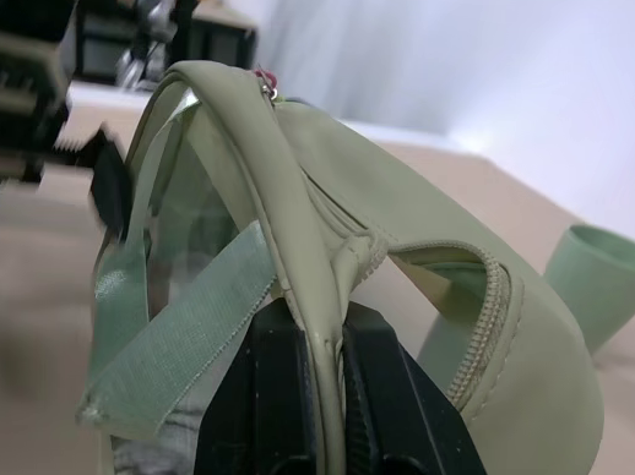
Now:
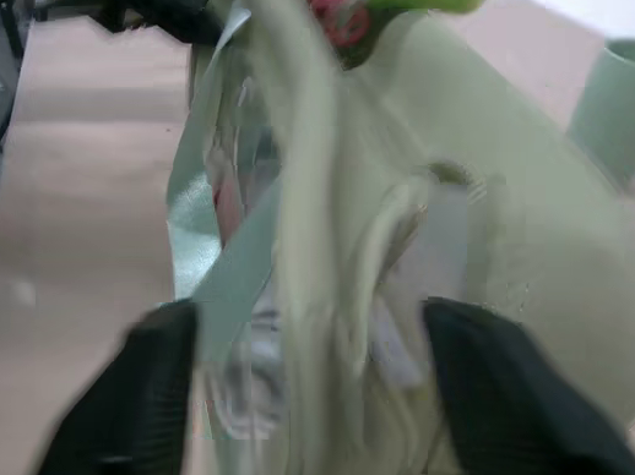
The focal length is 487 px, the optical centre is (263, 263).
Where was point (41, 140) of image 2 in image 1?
[23, 248]
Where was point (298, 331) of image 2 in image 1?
moved
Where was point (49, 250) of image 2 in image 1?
[14, 371]
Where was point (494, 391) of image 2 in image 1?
on the gripper
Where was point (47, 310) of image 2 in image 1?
[1, 443]
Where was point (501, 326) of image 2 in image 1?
on the gripper
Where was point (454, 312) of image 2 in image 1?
on the gripper
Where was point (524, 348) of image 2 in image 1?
on the gripper
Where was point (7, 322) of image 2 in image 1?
out of view
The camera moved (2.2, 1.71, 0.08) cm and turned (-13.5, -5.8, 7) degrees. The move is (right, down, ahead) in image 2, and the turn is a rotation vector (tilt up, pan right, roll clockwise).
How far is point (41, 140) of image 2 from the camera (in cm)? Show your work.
Match in image 1: (23, 248)
Lens distortion: small
Without the rotation = (23, 248) rotated by (13.5, 5.8, -7) degrees = (69, 160)
Disparity in x = 69 - 41 = 28 px
Pixels from centre = 69 - 263 = -194 px
Depth = (focal length * move right - pixels from centre * move ahead) / disparity = (487 * 2.2 - (-194) * 0.08) / 28 = (1071.4 - (-15.52)) / 28 = 1086.92 / 28 = 38.8 cm
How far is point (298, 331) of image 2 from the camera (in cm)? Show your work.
Match in image 1: it moved, so can't triangulate
Depth by eye: about 8.9 cm
